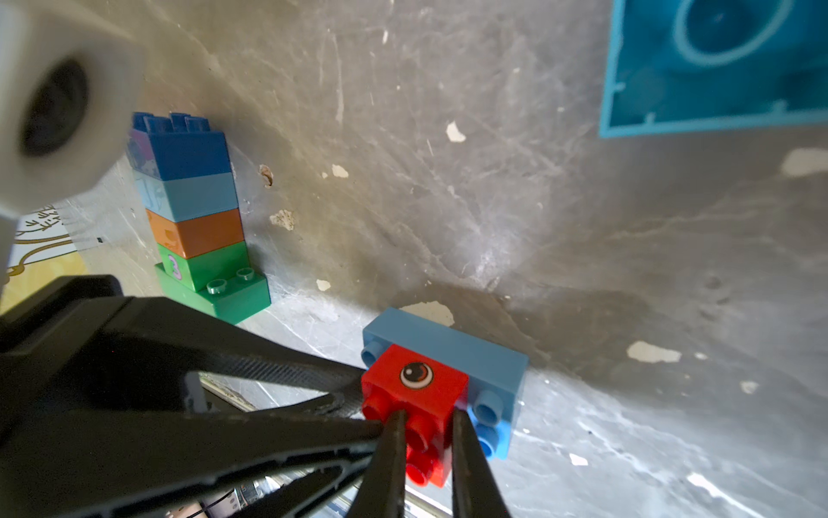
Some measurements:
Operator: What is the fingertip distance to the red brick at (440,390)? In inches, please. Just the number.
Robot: 0.6
